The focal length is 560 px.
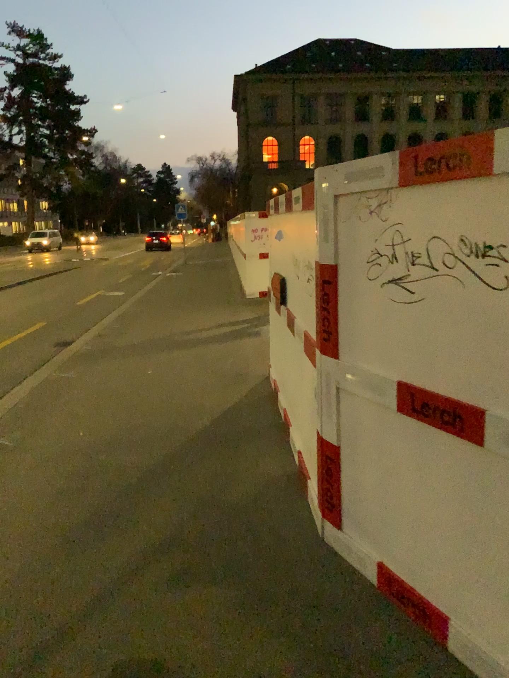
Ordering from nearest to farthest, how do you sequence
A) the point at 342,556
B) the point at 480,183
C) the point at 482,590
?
the point at 480,183, the point at 482,590, the point at 342,556

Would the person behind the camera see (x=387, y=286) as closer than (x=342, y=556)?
Yes

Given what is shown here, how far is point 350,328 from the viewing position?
9.43 feet

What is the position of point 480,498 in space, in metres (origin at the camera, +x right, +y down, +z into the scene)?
(0.88, 0.65, 2.19)

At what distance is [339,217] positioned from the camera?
9.39 ft

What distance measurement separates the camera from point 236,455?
15.0 feet

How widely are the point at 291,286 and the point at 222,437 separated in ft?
5.48

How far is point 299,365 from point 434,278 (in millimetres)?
1885

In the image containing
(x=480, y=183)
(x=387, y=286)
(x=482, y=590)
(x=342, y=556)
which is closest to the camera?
(x=480, y=183)

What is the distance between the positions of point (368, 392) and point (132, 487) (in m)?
2.08

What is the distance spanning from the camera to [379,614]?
2.69 meters

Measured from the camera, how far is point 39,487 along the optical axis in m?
4.12

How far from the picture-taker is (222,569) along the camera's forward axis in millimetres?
3070

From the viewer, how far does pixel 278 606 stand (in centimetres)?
276

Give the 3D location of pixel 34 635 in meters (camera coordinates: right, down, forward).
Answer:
(-1.01, 1.41, 2.61)

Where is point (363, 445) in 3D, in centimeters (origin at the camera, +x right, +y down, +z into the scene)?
(56, 58, 290)

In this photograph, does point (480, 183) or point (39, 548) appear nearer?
point (480, 183)

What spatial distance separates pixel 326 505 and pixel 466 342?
1.47 metres

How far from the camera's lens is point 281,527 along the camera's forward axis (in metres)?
3.48

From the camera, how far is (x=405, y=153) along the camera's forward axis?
7.69ft

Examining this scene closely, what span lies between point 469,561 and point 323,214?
177 cm

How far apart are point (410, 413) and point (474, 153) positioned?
3.65 feet

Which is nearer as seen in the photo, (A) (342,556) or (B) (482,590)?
(B) (482,590)
